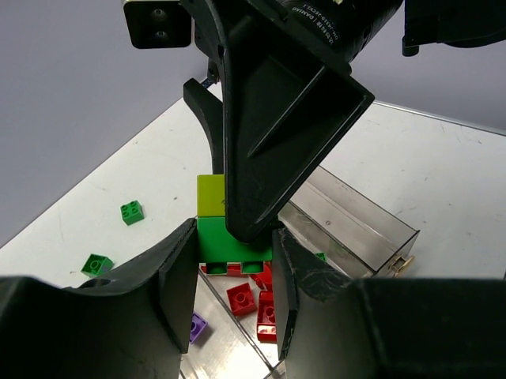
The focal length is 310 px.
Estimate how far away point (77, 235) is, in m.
0.550
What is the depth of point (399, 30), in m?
0.561
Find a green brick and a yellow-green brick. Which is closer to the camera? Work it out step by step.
Green brick: at (132, 213), depth ≈ 53.5 cm
Yellow-green brick: at (209, 185), depth ≈ 13.6 cm
Depths: 13.6 < 53.5
Closer to the camera: yellow-green brick
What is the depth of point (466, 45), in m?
0.174
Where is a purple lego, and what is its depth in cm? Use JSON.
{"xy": [199, 324], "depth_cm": 39.5}
